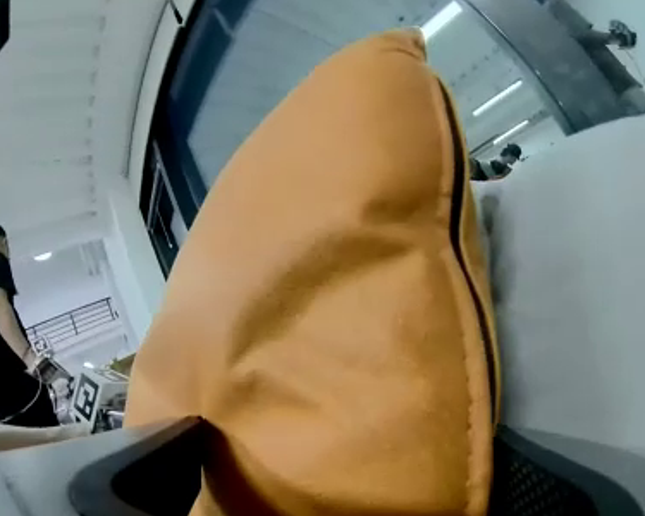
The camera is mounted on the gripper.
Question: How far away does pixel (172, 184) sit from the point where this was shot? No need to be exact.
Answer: 1.6 meters

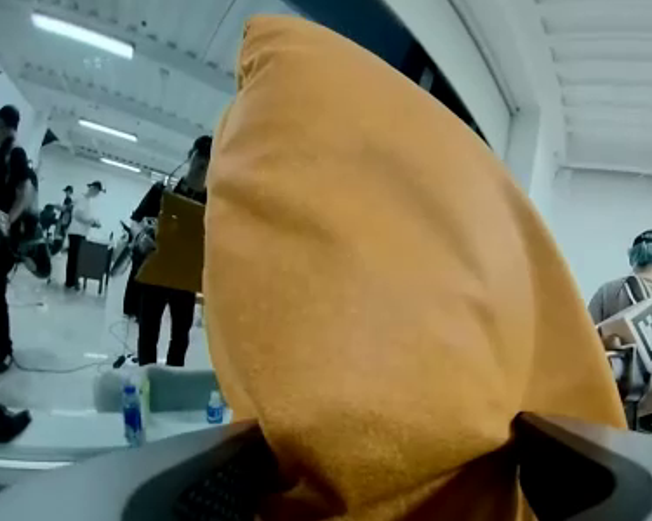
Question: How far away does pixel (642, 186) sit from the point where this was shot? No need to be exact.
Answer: 1.2 meters

